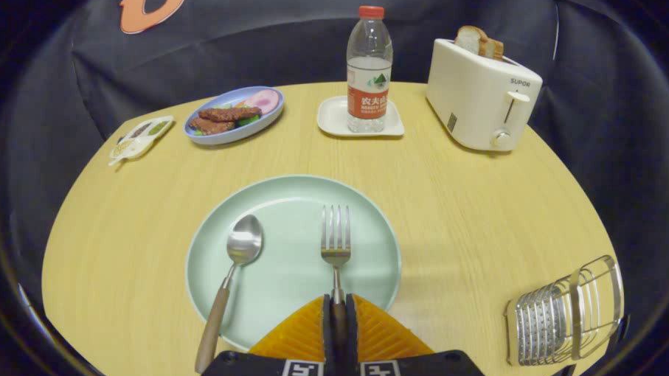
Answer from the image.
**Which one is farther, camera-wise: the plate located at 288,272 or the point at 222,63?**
the point at 222,63

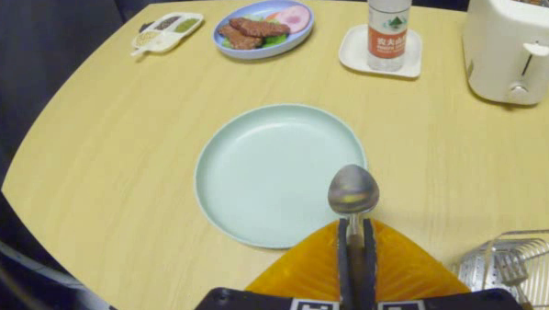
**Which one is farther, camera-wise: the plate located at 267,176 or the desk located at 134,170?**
the desk

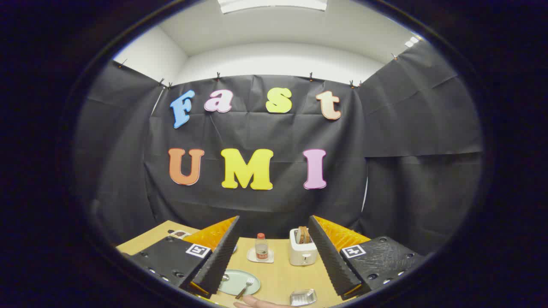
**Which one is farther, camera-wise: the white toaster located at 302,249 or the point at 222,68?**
the point at 222,68

